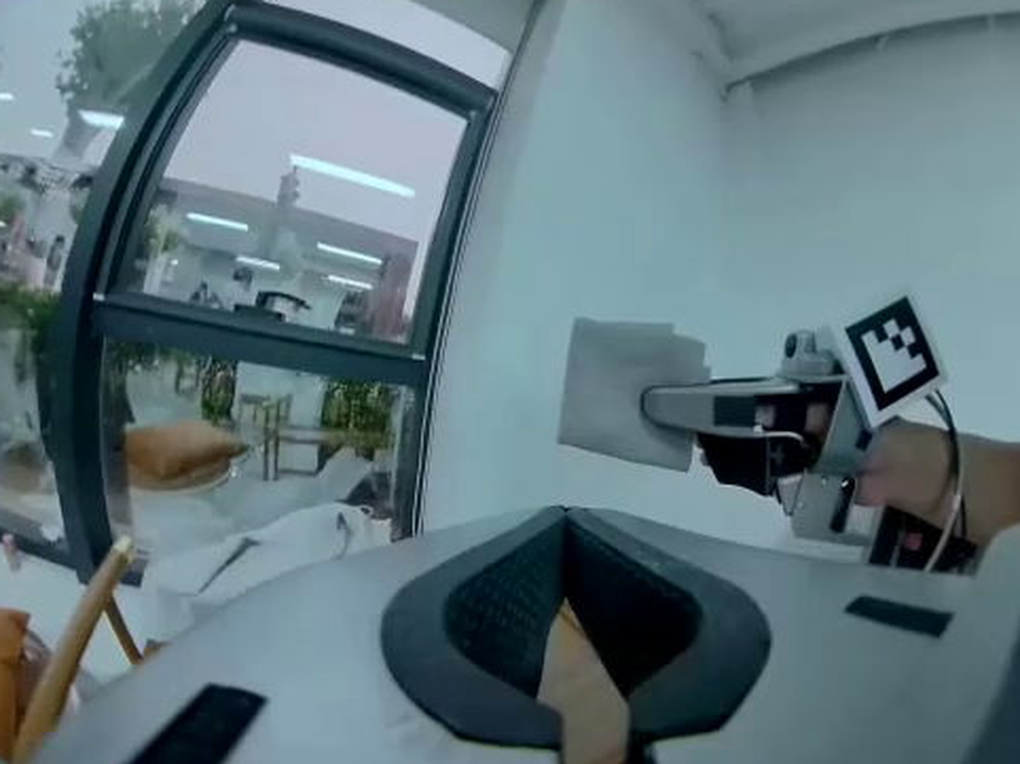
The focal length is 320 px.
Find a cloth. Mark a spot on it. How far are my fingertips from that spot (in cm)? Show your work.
Where the fingertips would meet: pixel (577, 501), depth ≈ 11.0 cm
Cloth: pixel (614, 390), depth ≈ 23.1 cm
Forward = object depth − fingertip depth = 23.1 − 11.0 = 12.1 cm
Right of the fingertips ≈ 3.5 cm
Down from the fingertips ≈ -2.7 cm
Straight-line distance = √(forward² + right² + down²) = √(12.1² + 3.5² + (-2.7)²) = 12.9 cm
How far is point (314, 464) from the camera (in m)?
0.70
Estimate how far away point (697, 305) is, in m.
0.99
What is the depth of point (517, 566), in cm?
7.8
